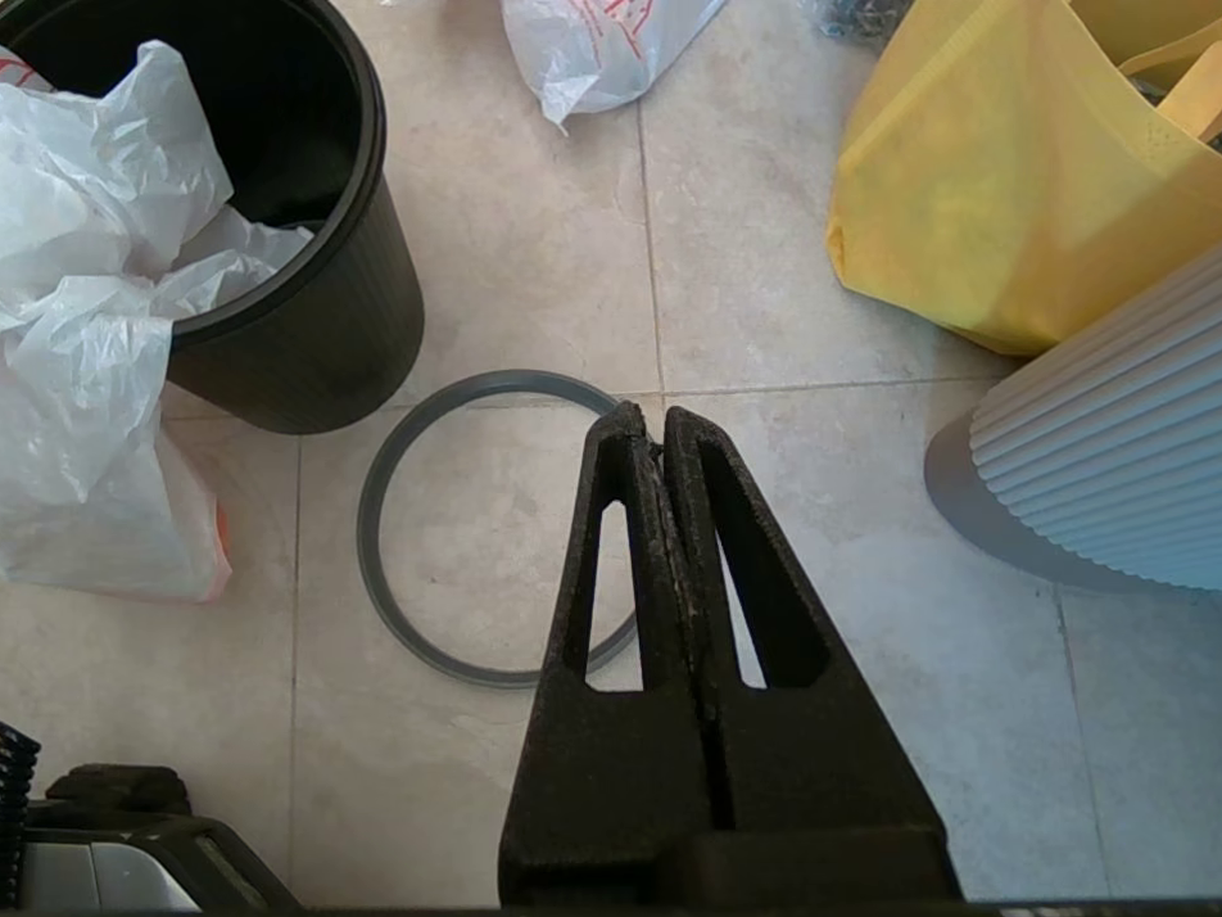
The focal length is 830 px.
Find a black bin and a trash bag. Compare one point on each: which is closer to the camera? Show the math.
Black bin: at (298, 355), depth ≈ 49.7 cm
Trash bag: at (53, 233), depth ≈ 41.7 cm
Comparison: 41.7 < 49.7
Closer: trash bag
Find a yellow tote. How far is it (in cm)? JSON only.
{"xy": [1028, 197], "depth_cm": 51.4}
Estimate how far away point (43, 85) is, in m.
0.472
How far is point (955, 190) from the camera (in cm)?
56.4
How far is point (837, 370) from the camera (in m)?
0.676
